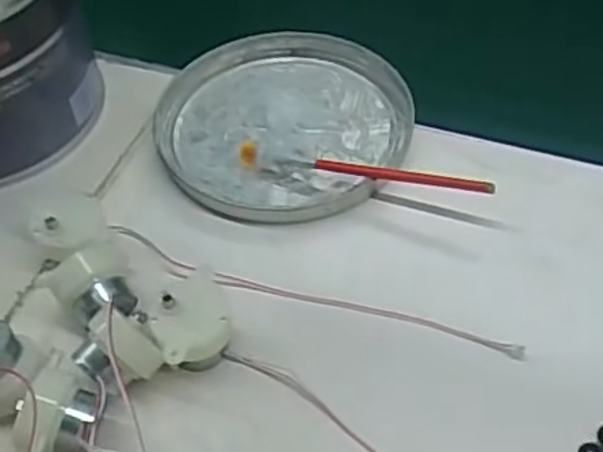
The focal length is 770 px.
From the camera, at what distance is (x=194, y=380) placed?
308mm

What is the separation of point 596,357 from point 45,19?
0.283 metres

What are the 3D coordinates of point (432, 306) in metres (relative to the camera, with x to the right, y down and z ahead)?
(0.055, 0.034, 0.326)

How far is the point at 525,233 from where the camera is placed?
341mm

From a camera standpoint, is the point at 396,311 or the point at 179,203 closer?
the point at 396,311

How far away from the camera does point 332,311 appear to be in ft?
1.055

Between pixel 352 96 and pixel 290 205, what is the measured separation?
0.085m

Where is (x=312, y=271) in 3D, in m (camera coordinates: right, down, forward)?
(0.005, 0.020, 0.336)

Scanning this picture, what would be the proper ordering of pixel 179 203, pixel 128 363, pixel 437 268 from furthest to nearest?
pixel 179 203 > pixel 437 268 > pixel 128 363

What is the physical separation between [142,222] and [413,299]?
13.2cm

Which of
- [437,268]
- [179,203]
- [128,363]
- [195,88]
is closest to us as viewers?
[128,363]

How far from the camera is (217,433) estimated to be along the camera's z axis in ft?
0.956

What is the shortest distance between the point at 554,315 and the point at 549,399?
37mm

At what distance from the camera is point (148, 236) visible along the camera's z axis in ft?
1.170

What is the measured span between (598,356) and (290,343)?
12.2 cm

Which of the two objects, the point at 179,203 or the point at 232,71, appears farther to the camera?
the point at 232,71

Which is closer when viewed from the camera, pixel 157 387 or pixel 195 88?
pixel 157 387

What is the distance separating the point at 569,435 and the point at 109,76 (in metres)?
0.304

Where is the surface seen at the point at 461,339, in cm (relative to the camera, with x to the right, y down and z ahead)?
(6.6, 4.6, 31.8)

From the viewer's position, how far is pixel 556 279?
0.327 m

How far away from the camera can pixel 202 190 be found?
37.9cm

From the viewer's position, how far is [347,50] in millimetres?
434

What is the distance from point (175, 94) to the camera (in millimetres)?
416
